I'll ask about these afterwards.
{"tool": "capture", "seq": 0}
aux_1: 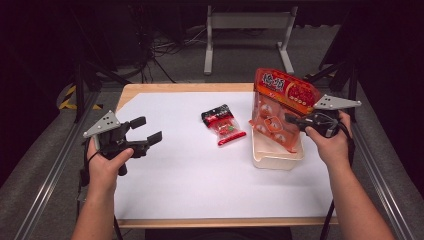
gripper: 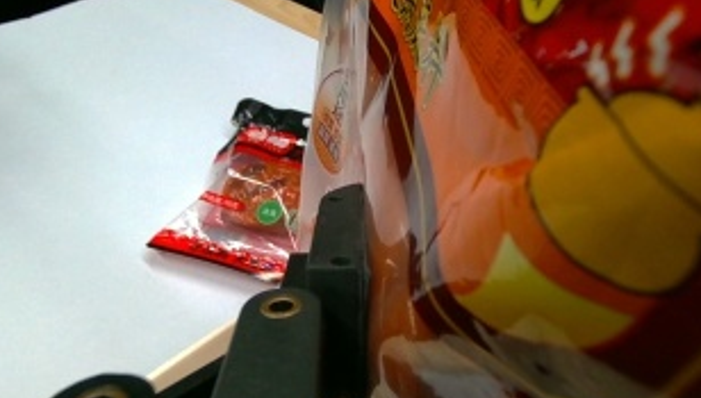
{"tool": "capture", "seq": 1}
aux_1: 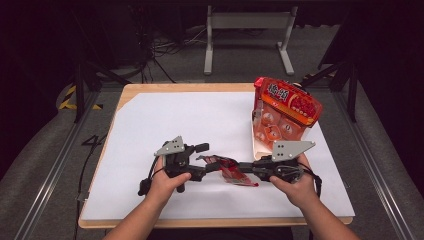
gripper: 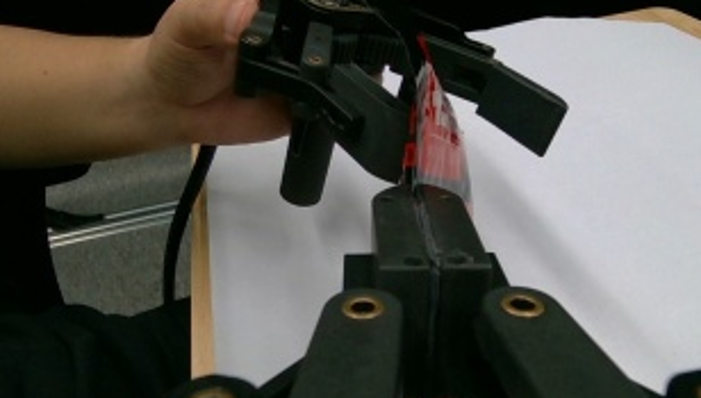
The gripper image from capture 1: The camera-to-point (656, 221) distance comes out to 305 millimeters.
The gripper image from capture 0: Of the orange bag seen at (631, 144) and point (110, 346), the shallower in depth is the orange bag seen at (631, 144).
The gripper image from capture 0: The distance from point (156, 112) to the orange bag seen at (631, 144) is 439 millimeters.
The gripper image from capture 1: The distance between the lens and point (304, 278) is 300 millimeters.
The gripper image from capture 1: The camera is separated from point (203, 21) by 215 millimeters.
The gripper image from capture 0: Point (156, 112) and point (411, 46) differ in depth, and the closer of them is point (411, 46).
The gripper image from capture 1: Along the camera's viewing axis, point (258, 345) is 269 millimeters out.
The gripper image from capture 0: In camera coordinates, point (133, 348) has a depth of 274 millimeters.
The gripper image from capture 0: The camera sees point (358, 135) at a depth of 114 millimeters.
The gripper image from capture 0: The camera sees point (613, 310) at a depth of 43 millimeters.
